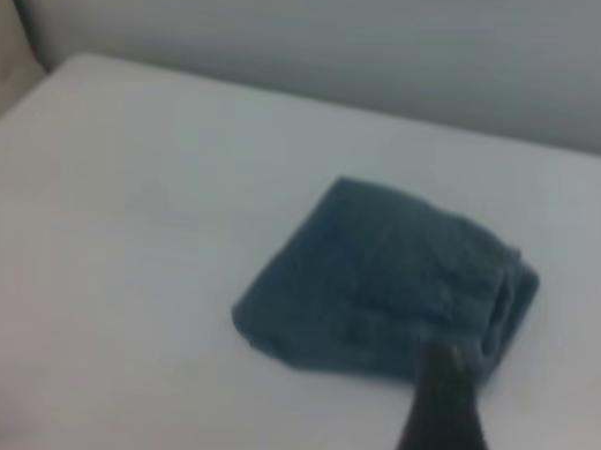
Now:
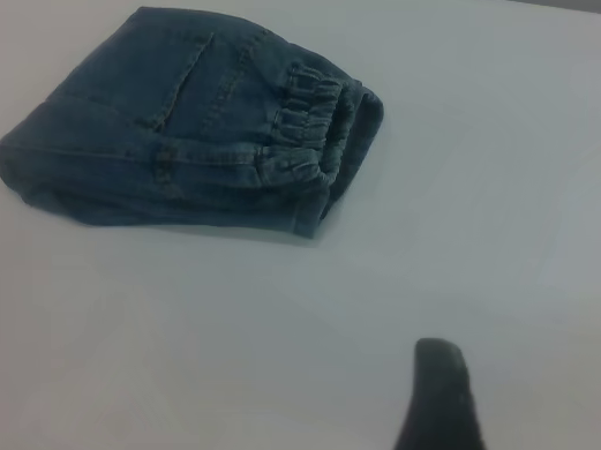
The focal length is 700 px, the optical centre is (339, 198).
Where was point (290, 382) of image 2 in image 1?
out of view
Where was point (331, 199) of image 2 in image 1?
[491, 366]
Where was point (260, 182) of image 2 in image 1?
[433, 361]
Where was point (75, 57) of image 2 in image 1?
[286, 212]
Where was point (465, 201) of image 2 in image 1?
out of view
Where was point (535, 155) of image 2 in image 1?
out of view
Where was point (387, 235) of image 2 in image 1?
[539, 402]
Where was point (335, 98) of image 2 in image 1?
[497, 286]
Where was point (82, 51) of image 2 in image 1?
[292, 206]
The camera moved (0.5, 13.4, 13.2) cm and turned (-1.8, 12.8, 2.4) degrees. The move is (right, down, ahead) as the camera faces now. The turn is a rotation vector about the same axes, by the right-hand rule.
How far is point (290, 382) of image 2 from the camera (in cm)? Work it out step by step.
In image 1: out of view, so can't triangulate
Estimated depth ≈ 47.3 cm
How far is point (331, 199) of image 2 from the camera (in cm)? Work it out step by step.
In image 1: (491, 366)
Lens distortion: small
Corrected for the turn = (491, 366) rotated by (1.8, -12.8, -2.4) degrees = (338, 336)
Parallax in y = 336 - 199 = 137 px
Pixels from centre = 336 - 198 = 138 px
Depth = (focal length × move down - pixels from centre × move ahead) / parallax = (700 × 13.4 - 138 × 13.2) / 137 = (9380 - 1821.6) / 137 = 7558.4 / 137 = 55.2 cm
